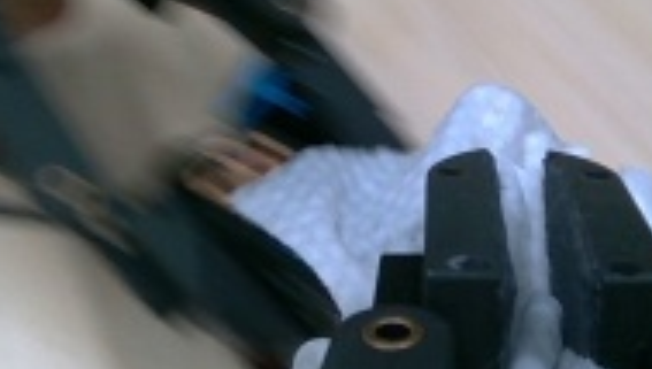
Is the spot at pixel (281, 346) less than 5.6 cm out from the lens?
Options: No | Yes
No
For this image, is the camera closer to the spot at pixel (91, 136) or not, when compared with the spot at pixel (432, 312)?
Options: No | Yes
No
What depth would a depth sensor at the camera report for the spot at pixel (460, 353)?
Options: 7.5 cm | 16.4 cm
7.5 cm
Straight-line distance, the spot at pixel (415, 329) to the spot at pixel (450, 67)?
Options: 27.7 cm | 17.8 cm
17.8 cm
How far is the spot at pixel (281, 346) to the spot at pixel (460, 353)?
Options: 8.6 cm | 3.0 cm | 5.1 cm
5.1 cm
Estimate how far the spot at pixel (91, 136) lies from the spot at pixel (405, 236) in the physical scene.
Options: 3.7 cm | 14.4 cm | 7.3 cm | 1.9 cm
14.4 cm
Are the camera and the spot at pixel (415, 329) separated by more than 3.3 cm?
Options: No | Yes
Yes
